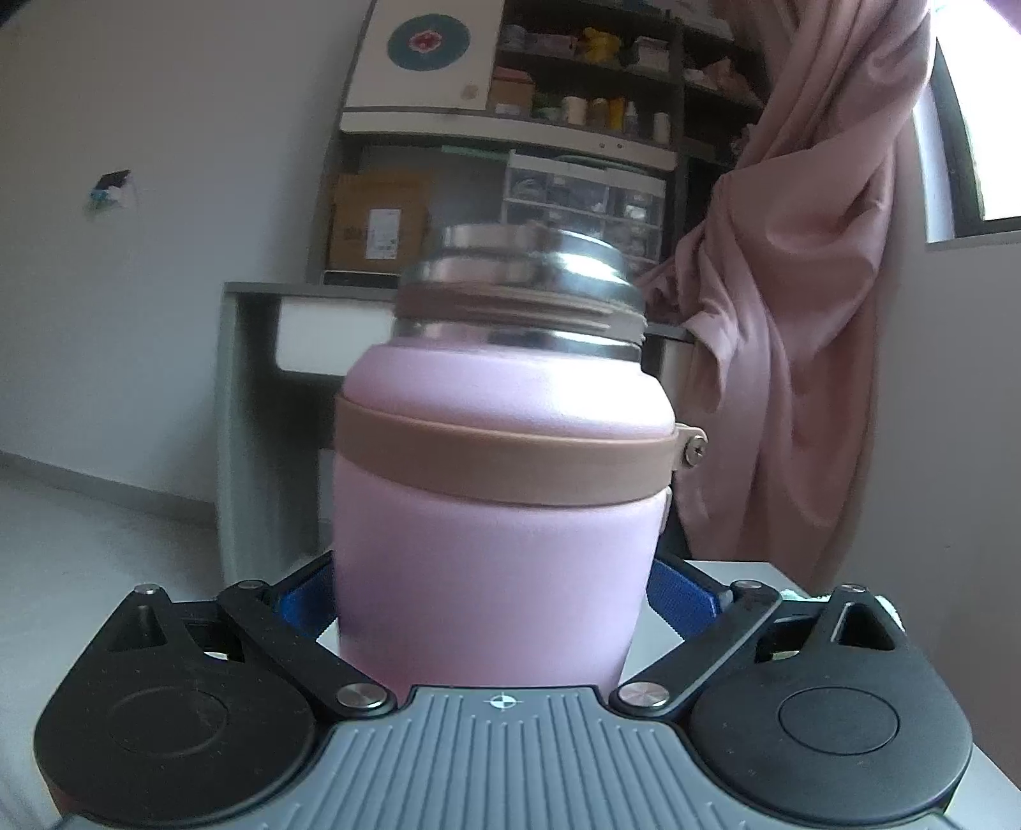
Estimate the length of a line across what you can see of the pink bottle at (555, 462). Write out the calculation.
Real size ~ 6.8 cm
Edge pixels: (336, 460), (676, 464)
Size in the image = sqrt((676 - 336)**2 + (464 - 460)**2) = 340 px
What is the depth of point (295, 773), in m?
0.043
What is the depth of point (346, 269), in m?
1.132
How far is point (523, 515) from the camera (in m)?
0.079
